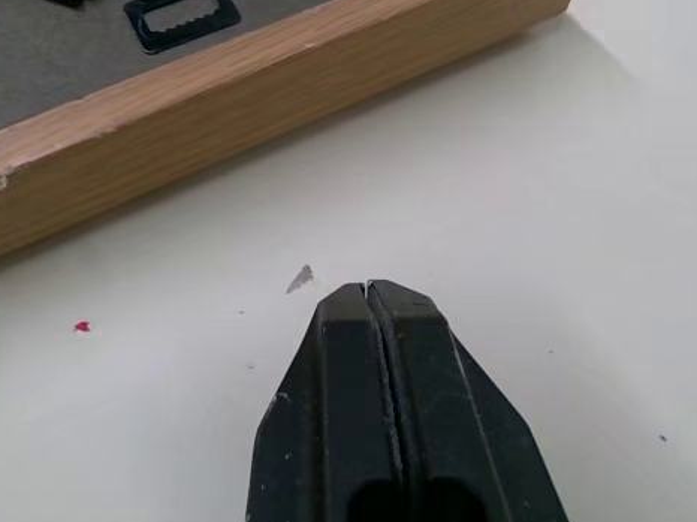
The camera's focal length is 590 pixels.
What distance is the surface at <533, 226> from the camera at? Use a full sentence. The z-distance from the camera to the surface at <533, 226> is 128 millimetres.
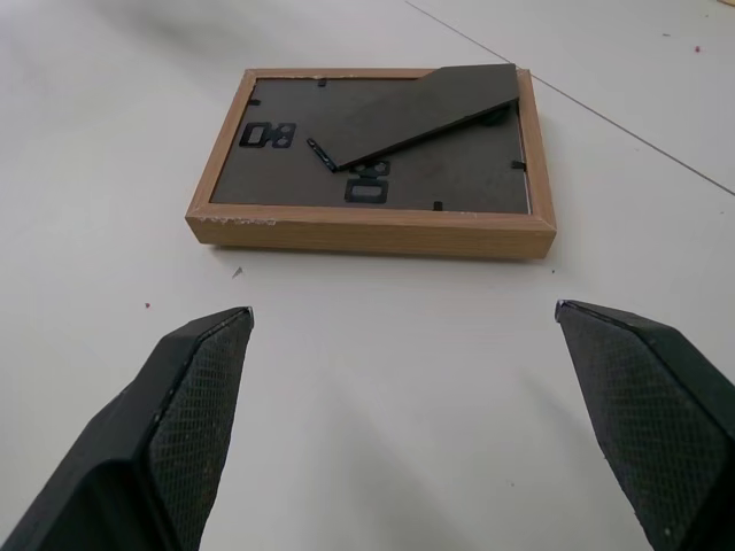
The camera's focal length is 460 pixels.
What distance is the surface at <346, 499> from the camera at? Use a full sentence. The z-distance from the camera to the surface at <346, 499> is 151 millimetres.
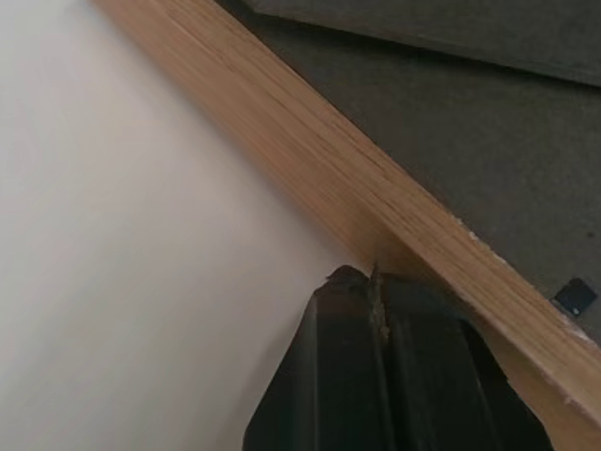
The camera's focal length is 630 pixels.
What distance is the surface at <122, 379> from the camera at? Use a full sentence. The z-distance from the camera to the surface at <122, 379> is 107 millimetres.
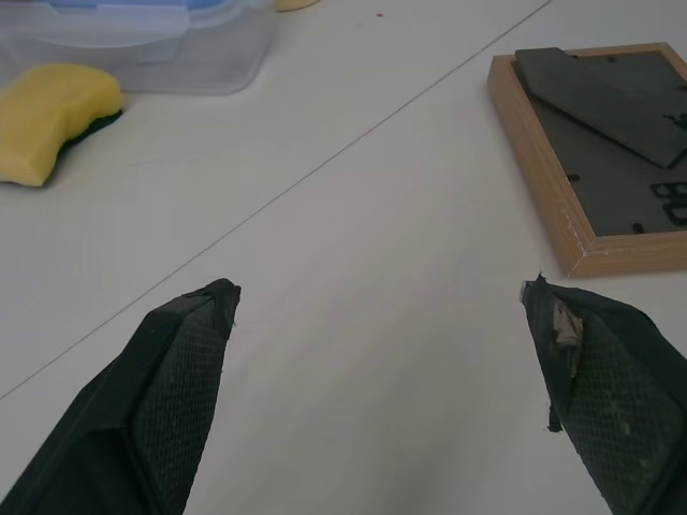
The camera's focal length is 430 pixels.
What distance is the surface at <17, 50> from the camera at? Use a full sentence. The z-distance from the camera to the surface at <17, 50> is 300 millimetres.
